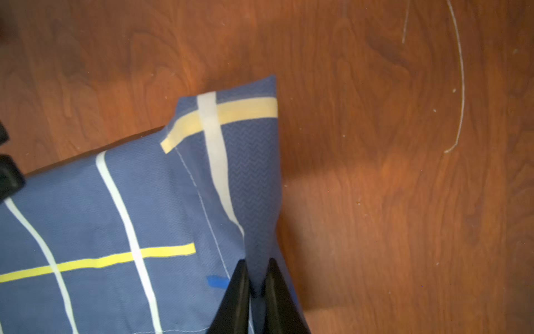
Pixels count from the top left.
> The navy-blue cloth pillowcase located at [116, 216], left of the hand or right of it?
Left
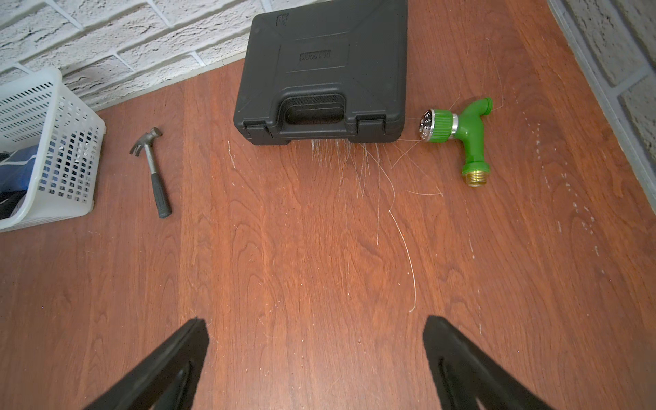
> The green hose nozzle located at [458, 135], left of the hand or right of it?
Right
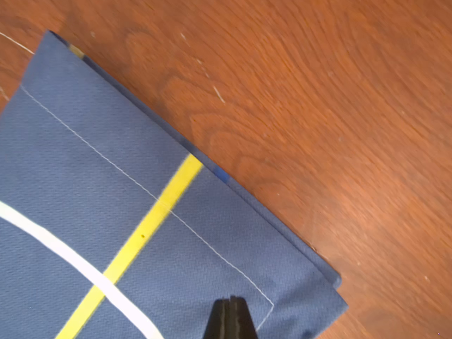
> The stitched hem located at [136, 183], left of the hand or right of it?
Left
